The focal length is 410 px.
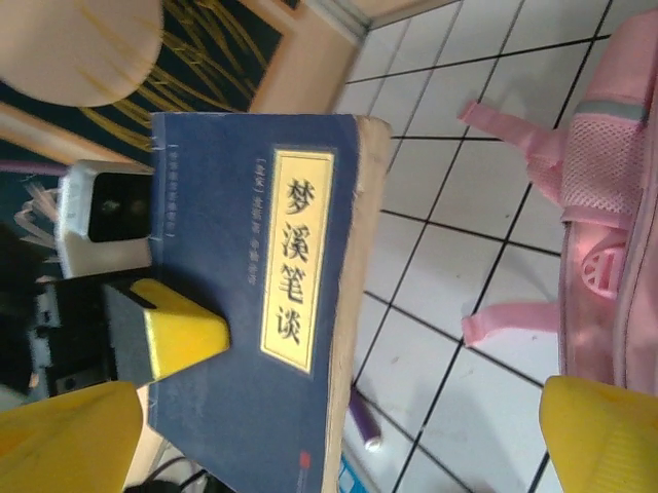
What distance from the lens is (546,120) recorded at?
373mm

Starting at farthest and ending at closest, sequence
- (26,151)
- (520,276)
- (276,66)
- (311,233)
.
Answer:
1. (276,66)
2. (26,151)
3. (520,276)
4. (311,233)

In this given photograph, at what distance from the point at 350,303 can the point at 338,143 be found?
2.48 inches

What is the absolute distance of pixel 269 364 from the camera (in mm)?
185

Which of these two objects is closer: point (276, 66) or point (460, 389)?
point (460, 389)

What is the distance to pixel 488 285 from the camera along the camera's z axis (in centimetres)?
36.4

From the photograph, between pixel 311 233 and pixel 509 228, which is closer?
pixel 311 233

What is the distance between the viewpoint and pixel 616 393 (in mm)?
78

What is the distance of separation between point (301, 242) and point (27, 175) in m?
0.577

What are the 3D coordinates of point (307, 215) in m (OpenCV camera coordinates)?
(-0.008, -0.015, 0.166)

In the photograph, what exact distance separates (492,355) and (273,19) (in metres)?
0.638

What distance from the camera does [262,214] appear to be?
0.181m

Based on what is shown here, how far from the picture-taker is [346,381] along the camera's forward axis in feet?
0.560

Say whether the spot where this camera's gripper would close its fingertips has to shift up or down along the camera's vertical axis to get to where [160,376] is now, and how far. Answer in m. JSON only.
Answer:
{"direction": "down", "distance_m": 0.026}

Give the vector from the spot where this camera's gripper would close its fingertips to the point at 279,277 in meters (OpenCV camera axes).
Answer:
(-0.024, -0.023, 0.085)

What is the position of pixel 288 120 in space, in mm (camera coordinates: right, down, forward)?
(-17, -54, 167)

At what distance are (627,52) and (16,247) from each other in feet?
1.407

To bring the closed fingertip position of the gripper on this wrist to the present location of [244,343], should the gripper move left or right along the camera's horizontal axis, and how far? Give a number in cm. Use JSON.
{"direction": "left", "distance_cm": 4.3}

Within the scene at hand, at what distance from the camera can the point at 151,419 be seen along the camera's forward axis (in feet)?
0.796

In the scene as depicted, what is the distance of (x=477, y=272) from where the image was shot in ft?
1.238

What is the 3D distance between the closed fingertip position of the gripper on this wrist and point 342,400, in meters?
0.082

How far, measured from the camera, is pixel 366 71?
65.4 centimetres

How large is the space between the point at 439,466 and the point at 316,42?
0.692 m

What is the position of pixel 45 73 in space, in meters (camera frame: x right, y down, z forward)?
(-0.389, -0.244, 0.553)

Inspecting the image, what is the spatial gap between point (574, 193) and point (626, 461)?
25.3cm

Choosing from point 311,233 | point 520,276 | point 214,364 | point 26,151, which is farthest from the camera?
point 26,151
